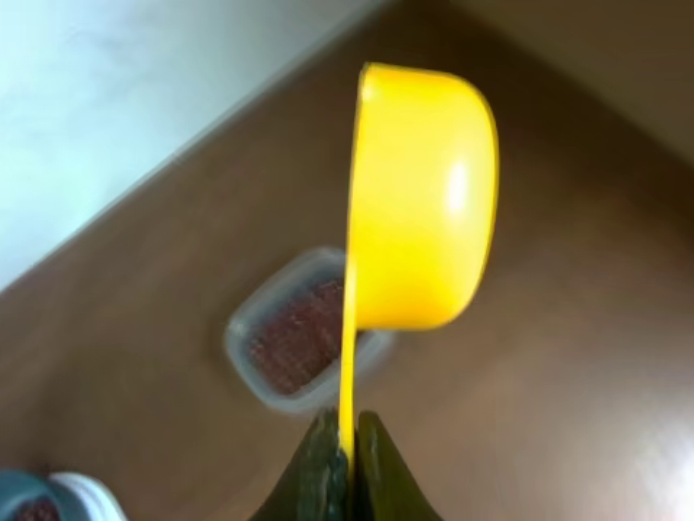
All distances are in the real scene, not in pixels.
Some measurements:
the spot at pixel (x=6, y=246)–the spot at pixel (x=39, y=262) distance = 2 in
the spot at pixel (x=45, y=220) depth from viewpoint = 24 in
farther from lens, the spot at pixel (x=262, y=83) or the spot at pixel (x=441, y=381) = the spot at pixel (x=262, y=83)
